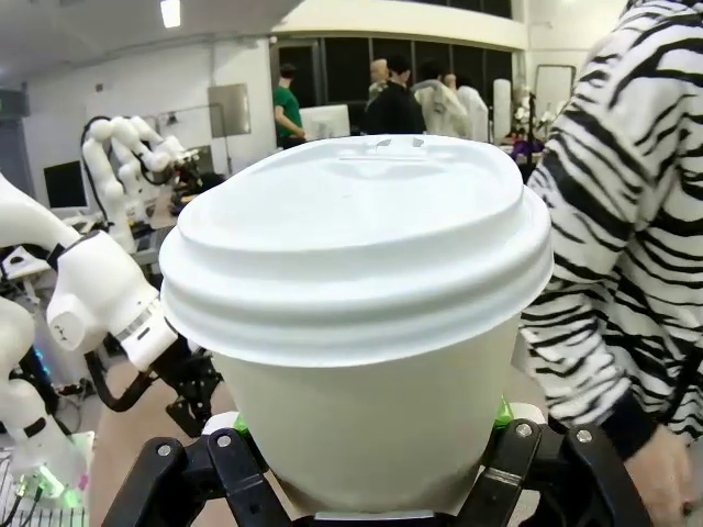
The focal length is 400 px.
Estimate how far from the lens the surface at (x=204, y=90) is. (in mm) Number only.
5548
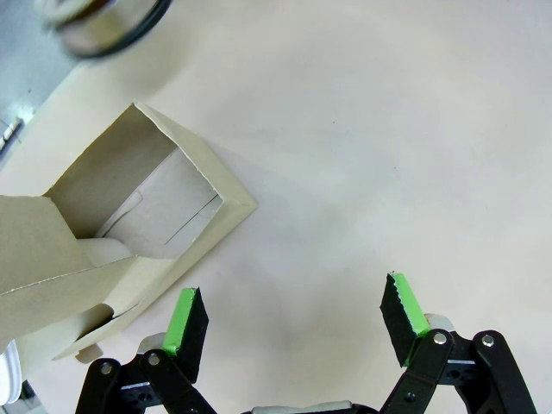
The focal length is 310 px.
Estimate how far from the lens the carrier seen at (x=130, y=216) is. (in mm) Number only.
258
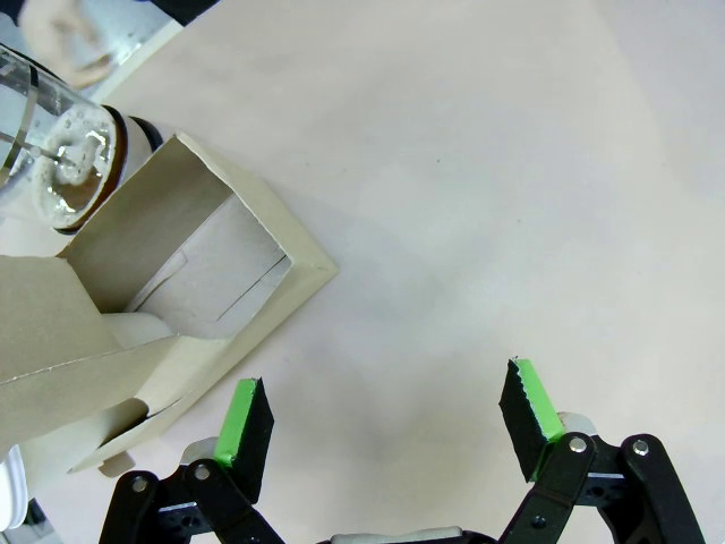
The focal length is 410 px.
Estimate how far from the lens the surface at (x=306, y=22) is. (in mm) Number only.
254
